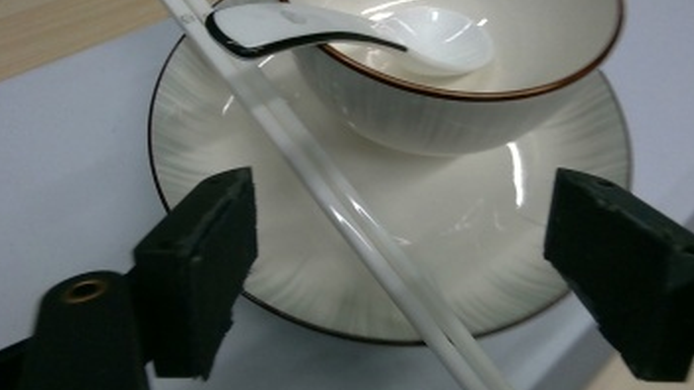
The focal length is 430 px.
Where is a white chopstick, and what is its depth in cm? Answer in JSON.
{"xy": [446, 337], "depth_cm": 11.8}
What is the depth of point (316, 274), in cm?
14.6
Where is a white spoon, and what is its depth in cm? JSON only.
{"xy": [442, 44], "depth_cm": 17.8}
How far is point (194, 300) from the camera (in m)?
0.066
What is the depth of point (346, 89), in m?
0.121
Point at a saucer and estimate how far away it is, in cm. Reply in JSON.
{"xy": [462, 205], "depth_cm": 16.9}
